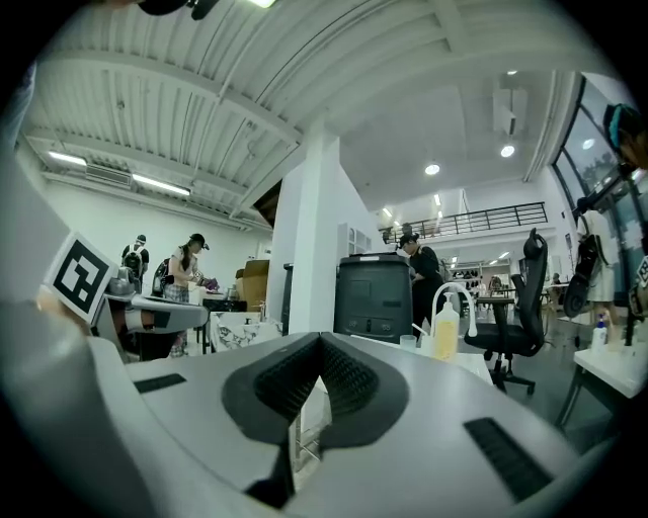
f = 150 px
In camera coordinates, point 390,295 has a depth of 95.1 centimeters.
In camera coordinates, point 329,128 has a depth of 128.7 centimeters.
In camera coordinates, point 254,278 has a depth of 183.2 centimeters.
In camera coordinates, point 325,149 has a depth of 119.1 centimeters.
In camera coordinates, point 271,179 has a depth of 218.5 centimeters.
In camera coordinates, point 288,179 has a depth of 206.9 centimeters.
